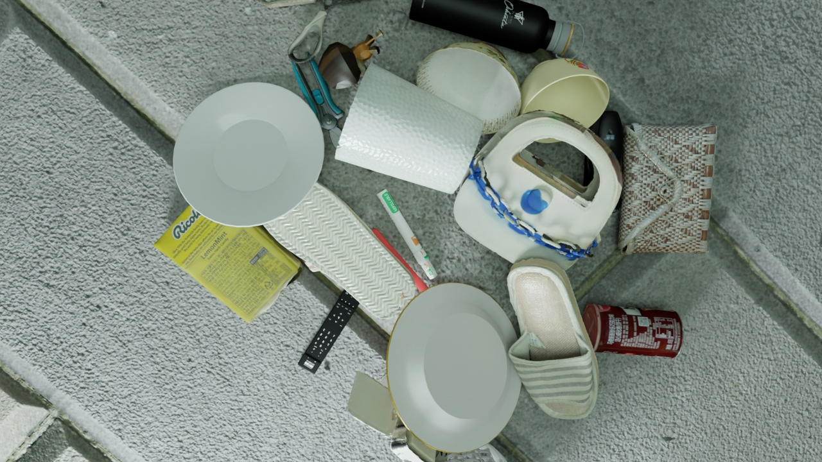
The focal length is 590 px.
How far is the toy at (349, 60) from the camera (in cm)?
79.0
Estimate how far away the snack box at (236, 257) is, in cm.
84.4
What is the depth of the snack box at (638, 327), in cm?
83.9
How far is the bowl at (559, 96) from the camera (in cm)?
78.0
